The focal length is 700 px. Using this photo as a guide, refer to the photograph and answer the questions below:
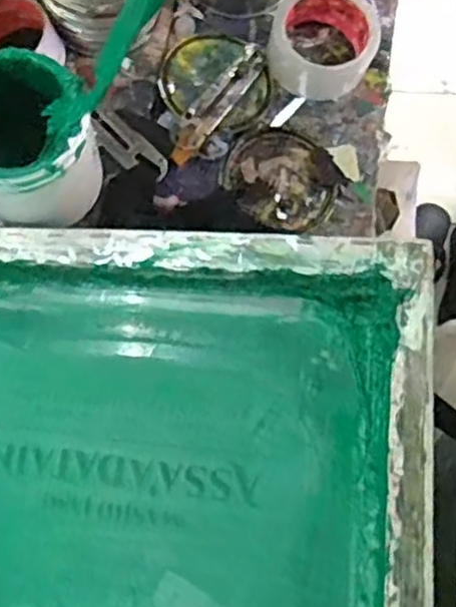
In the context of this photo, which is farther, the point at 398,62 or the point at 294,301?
the point at 398,62

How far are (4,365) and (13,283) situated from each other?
0.062 m

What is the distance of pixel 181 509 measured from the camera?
48.9 cm

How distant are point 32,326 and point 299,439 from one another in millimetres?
215

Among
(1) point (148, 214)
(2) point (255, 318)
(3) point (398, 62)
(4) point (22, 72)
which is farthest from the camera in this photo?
(3) point (398, 62)

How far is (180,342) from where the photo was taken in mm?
521

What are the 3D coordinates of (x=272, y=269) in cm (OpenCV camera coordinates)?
(2.9, -2.5, 47.9)

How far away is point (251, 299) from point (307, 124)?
213 mm

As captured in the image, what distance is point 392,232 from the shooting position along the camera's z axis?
2.609 feet

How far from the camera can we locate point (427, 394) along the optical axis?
44.1 cm

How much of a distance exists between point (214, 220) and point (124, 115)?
0.123 m

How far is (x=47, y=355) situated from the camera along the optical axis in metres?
0.537

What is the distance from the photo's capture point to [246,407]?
0.500 metres

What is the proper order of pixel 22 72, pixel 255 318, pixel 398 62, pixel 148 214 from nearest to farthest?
1. pixel 22 72
2. pixel 255 318
3. pixel 148 214
4. pixel 398 62

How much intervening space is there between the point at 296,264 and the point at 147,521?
191mm

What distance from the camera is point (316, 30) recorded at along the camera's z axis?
65.1cm

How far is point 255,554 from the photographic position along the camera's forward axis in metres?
0.475

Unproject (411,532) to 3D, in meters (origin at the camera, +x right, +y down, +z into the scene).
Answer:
(0.099, 0.120, 0.425)

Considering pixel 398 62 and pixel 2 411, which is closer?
pixel 2 411

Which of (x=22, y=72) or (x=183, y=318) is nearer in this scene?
(x=22, y=72)

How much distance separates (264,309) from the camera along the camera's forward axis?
0.513 meters

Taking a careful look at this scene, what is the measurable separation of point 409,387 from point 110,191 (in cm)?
29.1

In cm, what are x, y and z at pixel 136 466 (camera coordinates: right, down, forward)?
(-6.2, 10.5, 50.1)
